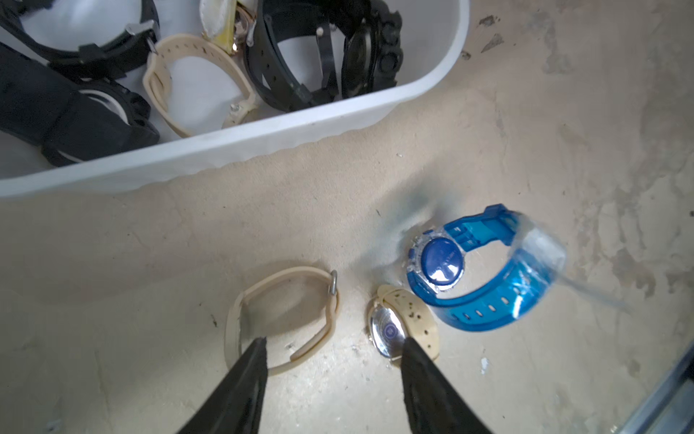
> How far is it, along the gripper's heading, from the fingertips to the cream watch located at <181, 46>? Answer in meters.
0.111 meters ahead.
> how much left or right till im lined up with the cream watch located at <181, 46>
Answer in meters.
0.093 meters to the left or so.
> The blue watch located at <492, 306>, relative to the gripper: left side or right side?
Right!
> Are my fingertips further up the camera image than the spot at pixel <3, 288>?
No.
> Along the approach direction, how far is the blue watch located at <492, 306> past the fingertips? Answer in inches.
Approx. 0.6 inches.
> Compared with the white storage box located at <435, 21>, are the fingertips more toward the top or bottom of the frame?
The fingertips are nearer the bottom of the frame than the white storage box located at <435, 21>.
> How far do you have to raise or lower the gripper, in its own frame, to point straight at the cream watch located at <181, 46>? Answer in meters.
The gripper's vertical error to the cream watch located at <181, 46>, expressed in its own frame, is 0.105 meters up.
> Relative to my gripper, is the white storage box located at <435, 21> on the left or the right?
Right!
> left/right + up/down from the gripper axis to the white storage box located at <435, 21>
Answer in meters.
Move 0.054 meters to the right and 0.114 meters up.
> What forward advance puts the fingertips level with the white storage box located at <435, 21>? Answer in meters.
It's 0.097 meters.
